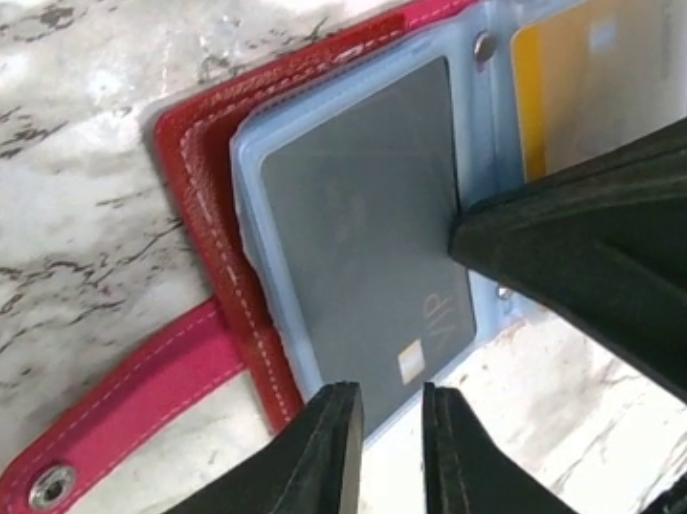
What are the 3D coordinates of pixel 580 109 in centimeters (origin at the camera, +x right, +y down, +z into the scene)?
(6.1, -3.8, 18.9)

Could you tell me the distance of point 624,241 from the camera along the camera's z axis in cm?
16.3

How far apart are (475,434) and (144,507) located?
0.319ft

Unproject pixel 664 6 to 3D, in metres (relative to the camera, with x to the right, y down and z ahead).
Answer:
(0.084, -0.065, 0.191)

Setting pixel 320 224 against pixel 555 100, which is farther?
pixel 555 100

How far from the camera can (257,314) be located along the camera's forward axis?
0.548 ft

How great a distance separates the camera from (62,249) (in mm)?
141

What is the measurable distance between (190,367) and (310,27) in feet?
0.24

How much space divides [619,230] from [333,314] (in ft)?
0.22

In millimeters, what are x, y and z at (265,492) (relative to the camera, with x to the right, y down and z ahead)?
(-9, 29, 91)

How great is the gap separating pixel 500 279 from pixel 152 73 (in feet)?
0.32

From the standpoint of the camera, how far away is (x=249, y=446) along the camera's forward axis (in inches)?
7.37

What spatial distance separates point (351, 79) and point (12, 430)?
0.10 m

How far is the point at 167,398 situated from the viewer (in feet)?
0.53

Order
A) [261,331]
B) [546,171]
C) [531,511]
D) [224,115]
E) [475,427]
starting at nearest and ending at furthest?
[531,511], [475,427], [224,115], [261,331], [546,171]

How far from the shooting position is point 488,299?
0.21m

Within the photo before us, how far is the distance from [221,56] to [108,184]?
0.102 ft

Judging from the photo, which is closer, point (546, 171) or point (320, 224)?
point (320, 224)

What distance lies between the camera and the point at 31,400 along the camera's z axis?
0.487ft

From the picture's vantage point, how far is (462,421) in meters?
0.12

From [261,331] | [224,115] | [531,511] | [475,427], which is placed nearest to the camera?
[531,511]

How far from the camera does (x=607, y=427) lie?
0.994 feet

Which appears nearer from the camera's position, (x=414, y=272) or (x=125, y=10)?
(x=125, y=10)
